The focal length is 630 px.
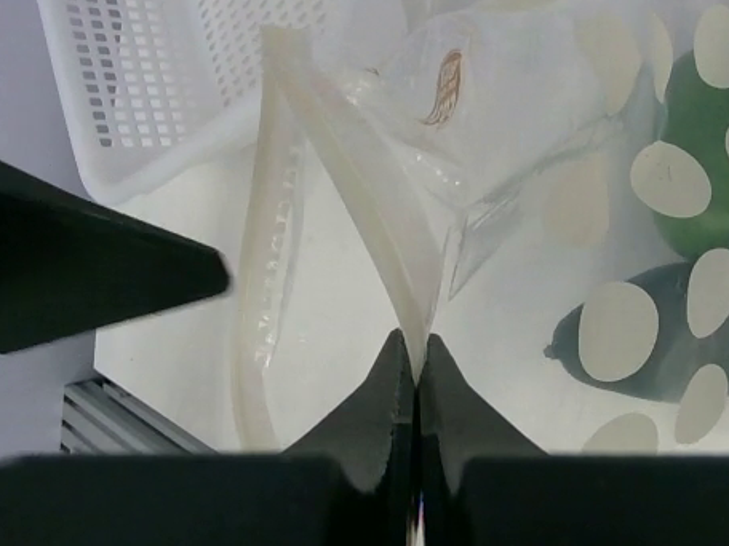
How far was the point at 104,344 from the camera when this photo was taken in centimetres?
66.5

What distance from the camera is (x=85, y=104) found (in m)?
0.461

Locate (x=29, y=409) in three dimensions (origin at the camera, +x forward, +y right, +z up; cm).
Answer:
(70.4, -35.7, -14.6)

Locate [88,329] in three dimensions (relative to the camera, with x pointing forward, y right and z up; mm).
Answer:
(181, -76, -16)

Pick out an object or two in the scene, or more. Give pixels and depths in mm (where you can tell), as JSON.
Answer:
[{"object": "zipper", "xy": [362, 179]}, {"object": "white perforated tray", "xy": [178, 19], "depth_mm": 521}]

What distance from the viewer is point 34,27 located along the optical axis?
1.919 feet

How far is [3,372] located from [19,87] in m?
0.287

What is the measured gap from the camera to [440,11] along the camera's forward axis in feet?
1.230

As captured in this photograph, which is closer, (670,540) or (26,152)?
(670,540)

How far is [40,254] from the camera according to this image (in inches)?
6.47

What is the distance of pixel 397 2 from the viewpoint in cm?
39.4

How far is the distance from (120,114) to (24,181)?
341mm

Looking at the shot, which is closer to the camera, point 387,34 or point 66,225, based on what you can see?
point 66,225

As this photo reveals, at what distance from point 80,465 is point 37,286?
0.495 ft

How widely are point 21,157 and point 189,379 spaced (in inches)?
10.39

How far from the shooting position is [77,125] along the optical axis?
45.4 centimetres

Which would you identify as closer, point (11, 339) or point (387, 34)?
point (11, 339)

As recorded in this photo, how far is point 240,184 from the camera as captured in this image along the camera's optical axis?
0.507m
